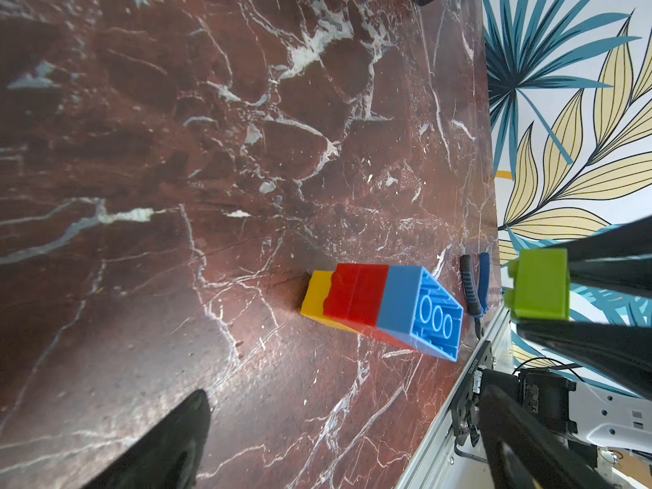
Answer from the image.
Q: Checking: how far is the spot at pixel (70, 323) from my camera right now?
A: Approx. 12.2 centimeters
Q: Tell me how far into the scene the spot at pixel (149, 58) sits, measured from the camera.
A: Approx. 14.2 centimeters
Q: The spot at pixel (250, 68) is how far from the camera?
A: Approx. 18.0 centimeters
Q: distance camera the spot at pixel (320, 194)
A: Approx. 22.2 centimeters
